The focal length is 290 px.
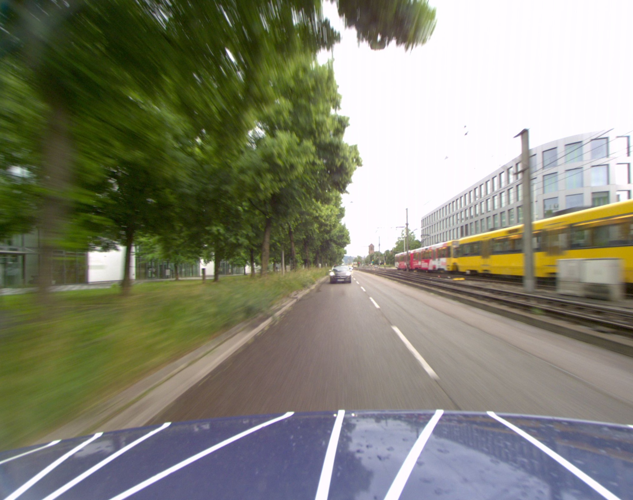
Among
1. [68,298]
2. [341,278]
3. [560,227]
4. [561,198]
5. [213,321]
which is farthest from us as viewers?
[561,198]

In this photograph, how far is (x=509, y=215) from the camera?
4713cm

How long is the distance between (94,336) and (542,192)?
51.8m

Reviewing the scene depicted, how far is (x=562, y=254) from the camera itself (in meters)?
12.6

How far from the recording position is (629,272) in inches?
364

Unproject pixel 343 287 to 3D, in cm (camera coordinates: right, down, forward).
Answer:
(187, 255, 1928)

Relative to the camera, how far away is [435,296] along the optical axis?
12.7m

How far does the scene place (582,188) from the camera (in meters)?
36.2

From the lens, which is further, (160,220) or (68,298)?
(68,298)

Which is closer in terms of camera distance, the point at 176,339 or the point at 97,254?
the point at 176,339

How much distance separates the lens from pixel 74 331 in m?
3.97

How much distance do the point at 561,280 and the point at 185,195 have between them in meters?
15.2

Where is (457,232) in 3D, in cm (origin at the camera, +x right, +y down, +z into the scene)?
(3525, -421, 6951)

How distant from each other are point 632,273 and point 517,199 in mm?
42917

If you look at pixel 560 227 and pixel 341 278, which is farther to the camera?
pixel 341 278

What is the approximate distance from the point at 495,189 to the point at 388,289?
158ft

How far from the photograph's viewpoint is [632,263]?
914 cm

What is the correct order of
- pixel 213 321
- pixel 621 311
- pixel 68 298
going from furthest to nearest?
pixel 68 298 > pixel 621 311 > pixel 213 321

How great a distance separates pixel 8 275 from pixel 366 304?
35.6 metres

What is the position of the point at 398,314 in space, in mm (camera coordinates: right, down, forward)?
(2590, 2023, 8797)

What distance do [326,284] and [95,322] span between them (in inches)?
754

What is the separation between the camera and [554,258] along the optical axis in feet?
42.7

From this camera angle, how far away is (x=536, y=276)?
47.3 feet
